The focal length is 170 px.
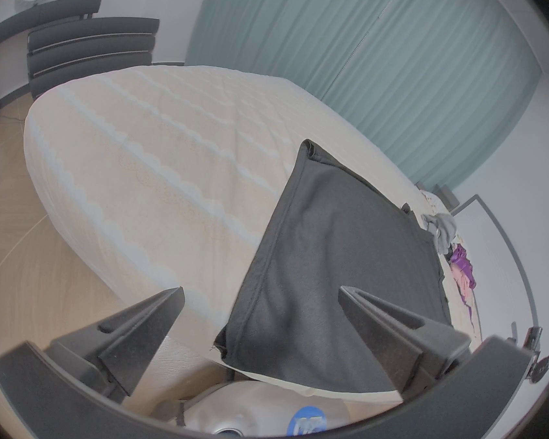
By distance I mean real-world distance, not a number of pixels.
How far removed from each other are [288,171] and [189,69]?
17.18 inches

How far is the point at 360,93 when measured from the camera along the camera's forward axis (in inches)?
45.79

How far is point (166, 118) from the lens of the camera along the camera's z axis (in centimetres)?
18.6

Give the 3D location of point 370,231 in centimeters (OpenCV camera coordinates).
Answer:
(17.2, 2.3, 28.2)

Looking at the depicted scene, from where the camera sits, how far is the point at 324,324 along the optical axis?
0.144 m

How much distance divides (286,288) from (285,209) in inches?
3.65

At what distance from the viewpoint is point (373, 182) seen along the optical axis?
1.557 ft

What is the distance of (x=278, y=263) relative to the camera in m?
0.158

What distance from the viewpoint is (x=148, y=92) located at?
195 mm

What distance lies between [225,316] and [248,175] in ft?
0.516

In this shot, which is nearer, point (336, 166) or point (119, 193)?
point (119, 193)

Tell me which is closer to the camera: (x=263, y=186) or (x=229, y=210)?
(x=229, y=210)

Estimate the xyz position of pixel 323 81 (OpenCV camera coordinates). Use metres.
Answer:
(0.457, -1.214, 1.201)

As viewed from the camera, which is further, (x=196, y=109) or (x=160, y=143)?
(x=196, y=109)

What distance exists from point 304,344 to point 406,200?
0.767 meters

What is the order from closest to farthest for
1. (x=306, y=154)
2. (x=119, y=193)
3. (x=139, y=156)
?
(x=119, y=193), (x=139, y=156), (x=306, y=154)

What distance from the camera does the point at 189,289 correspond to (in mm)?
114

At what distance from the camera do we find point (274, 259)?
0.158 m

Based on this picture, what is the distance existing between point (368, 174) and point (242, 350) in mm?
549

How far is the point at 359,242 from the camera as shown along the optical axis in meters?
0.244

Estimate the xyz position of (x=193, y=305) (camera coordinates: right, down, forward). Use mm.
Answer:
(-60, 66, 113)

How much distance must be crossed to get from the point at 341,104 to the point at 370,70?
409 millimetres

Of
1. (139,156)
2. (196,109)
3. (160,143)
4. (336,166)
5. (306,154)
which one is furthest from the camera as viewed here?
(336,166)
